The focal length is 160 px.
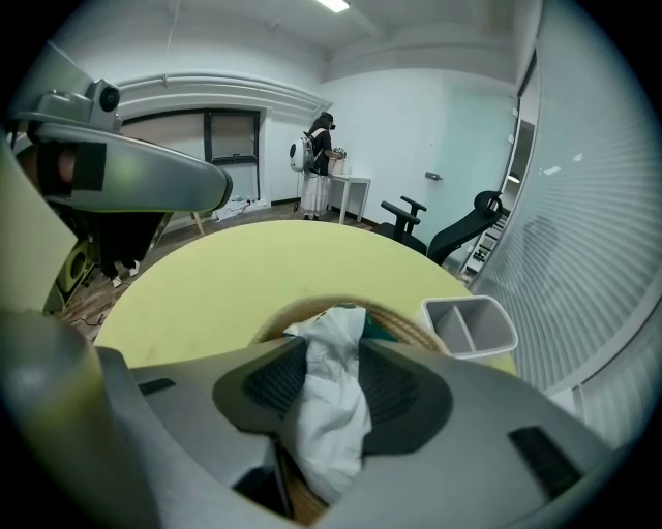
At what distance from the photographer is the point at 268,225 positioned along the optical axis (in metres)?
0.441

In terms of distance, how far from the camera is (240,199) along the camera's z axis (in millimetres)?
2038

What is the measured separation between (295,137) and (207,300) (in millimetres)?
2852

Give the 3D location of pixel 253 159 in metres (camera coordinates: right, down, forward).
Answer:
(-1.217, -1.616, 1.984)

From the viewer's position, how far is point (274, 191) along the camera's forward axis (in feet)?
7.705

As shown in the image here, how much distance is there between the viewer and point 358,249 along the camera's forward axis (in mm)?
391

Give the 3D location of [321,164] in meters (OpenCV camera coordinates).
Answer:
(-0.130, -1.138, 1.600)

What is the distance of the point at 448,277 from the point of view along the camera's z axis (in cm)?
33.6

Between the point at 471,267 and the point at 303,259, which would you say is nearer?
the point at 303,259

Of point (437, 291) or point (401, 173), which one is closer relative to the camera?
point (437, 291)

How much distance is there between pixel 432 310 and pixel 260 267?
0.996 feet

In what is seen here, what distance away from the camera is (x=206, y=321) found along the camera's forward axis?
0.178 metres

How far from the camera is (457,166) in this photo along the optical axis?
3.811 feet

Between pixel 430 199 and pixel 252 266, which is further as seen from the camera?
pixel 430 199

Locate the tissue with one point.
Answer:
(331, 403)

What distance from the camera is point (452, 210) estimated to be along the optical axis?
1367 millimetres

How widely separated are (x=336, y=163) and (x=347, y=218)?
80.8cm

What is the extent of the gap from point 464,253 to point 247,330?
6.741 feet
